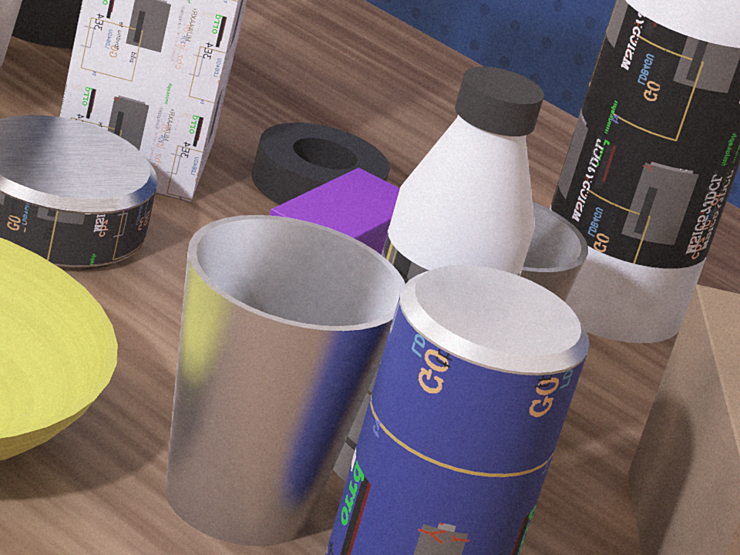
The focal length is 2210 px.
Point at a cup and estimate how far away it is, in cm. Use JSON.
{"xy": [271, 371], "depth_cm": 75.5}
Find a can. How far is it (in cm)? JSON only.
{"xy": [72, 191], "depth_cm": 93.2}
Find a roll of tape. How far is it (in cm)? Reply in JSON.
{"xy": [310, 159], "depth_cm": 108.3}
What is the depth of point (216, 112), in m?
1.040
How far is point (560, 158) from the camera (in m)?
1.178
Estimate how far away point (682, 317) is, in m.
1.028
